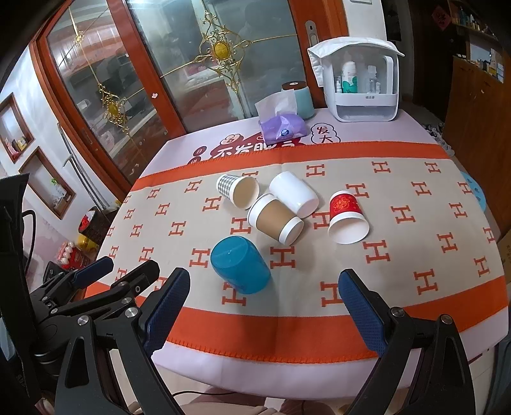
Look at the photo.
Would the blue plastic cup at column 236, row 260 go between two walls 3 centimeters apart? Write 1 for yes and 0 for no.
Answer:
0
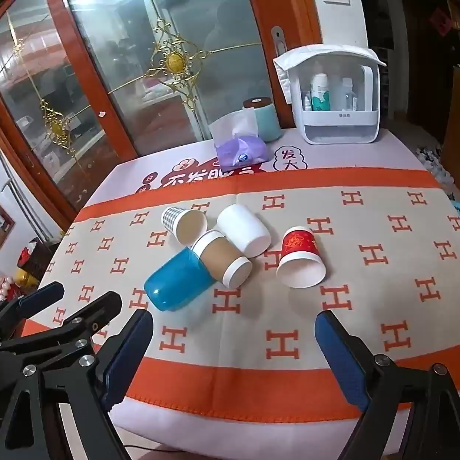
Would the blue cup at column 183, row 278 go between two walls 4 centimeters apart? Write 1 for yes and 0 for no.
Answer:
0
